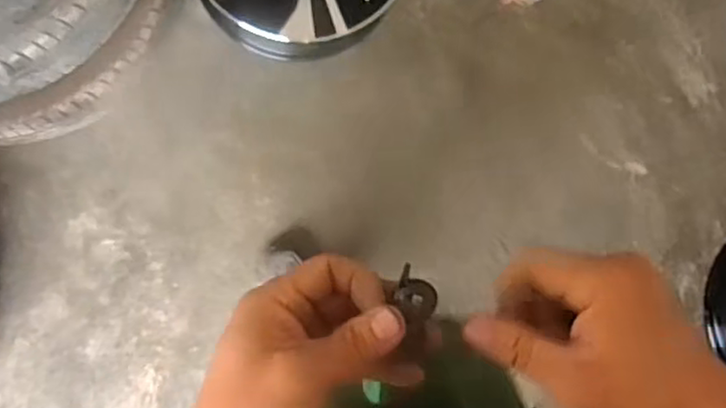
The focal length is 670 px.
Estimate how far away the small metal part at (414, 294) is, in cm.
34.7
